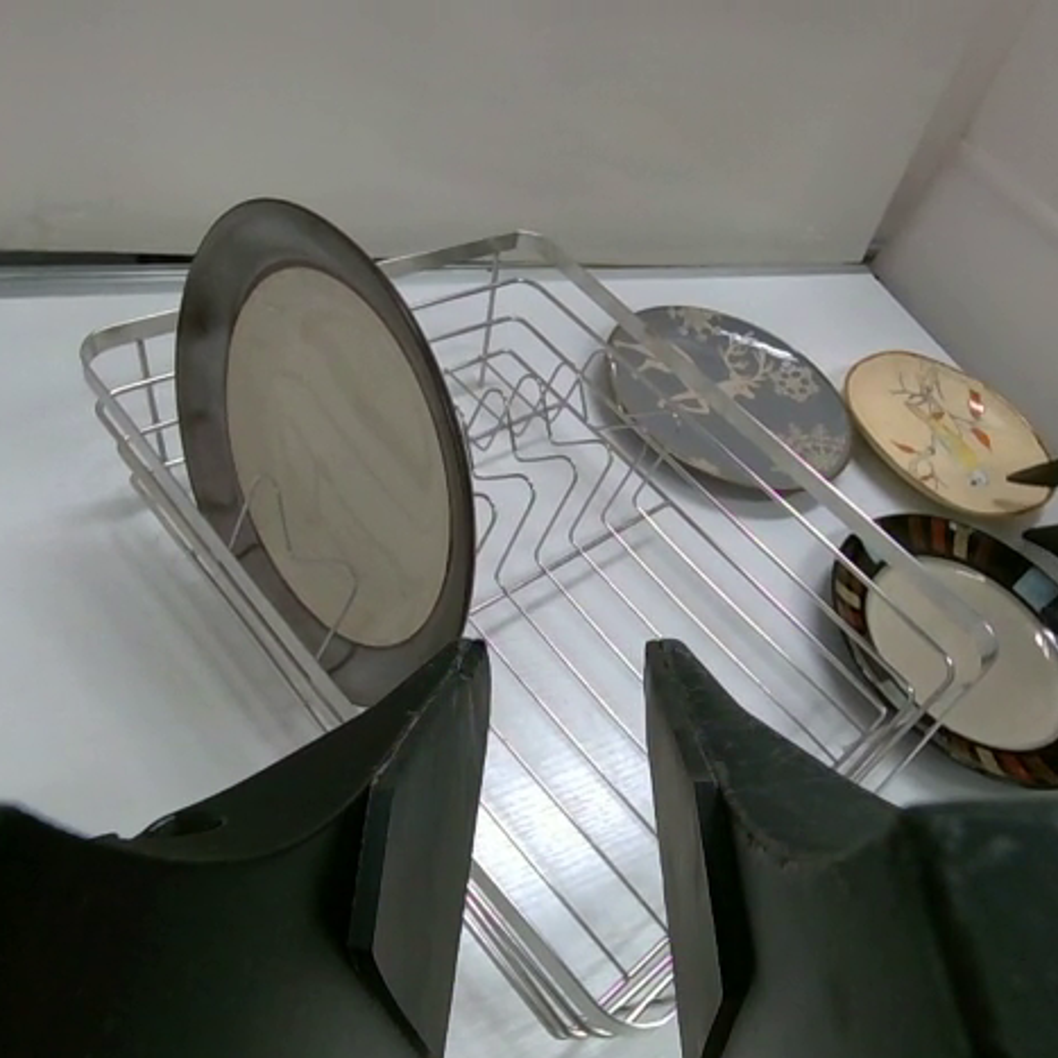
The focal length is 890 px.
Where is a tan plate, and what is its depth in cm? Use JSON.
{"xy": [950, 436], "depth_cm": 77.0}
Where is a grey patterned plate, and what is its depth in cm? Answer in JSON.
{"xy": [760, 372], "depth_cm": 74.3}
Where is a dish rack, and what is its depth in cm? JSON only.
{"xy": [615, 549], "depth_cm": 58.1}
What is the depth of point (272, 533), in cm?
43.5
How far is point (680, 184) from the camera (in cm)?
80.5
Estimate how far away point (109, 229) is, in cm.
60.6
